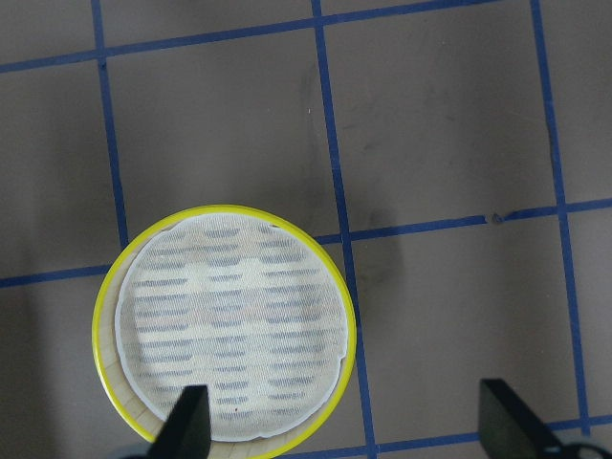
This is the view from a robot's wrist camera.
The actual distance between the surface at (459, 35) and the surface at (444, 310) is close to 301 millimetres.
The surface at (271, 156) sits 489 millimetres from the camera.
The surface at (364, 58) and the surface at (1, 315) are 499 millimetres apart.
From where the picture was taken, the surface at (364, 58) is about 485 millimetres away.
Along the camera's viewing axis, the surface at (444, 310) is 488 millimetres out.
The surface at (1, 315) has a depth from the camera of 498 millimetres.
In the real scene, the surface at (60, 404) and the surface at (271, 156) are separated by 369 millimetres, point to point.
